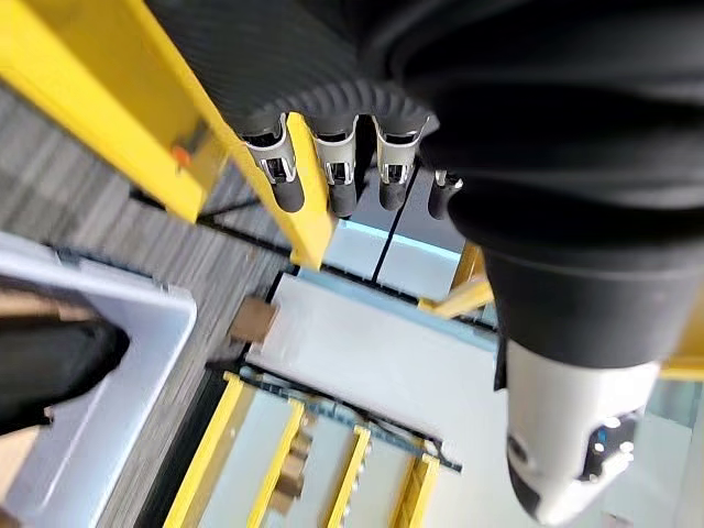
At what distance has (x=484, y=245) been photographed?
6.3 cm

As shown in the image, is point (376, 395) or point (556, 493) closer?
point (556, 493)

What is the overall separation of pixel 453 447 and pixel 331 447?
0.52 m

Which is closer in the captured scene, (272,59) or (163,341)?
(272,59)

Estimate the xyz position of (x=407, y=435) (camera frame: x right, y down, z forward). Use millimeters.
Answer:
(193, 623, 1434)

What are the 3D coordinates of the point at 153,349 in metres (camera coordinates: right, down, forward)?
(-0.289, 0.089, 0.478)

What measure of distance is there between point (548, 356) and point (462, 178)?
3.6cm

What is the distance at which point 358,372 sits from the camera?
1.49 metres

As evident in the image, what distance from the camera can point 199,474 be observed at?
1188 mm

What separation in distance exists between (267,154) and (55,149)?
0.81 meters

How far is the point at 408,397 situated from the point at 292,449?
523 millimetres

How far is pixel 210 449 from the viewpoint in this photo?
1207 mm

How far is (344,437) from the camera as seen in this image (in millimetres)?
1391

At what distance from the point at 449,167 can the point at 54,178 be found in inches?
35.28

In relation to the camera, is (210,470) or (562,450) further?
(210,470)

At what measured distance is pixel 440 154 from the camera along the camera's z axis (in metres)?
0.06

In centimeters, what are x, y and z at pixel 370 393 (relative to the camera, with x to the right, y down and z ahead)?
(3.9, 46.6, 148.2)

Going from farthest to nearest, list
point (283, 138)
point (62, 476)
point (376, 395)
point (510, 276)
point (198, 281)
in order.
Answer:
point (376, 395), point (198, 281), point (62, 476), point (283, 138), point (510, 276)

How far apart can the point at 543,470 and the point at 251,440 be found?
1.46 m

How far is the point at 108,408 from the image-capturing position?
0.47 meters

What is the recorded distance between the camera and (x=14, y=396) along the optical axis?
36.5 centimetres

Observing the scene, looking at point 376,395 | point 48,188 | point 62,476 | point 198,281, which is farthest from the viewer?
point 376,395

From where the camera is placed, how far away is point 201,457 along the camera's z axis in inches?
47.19
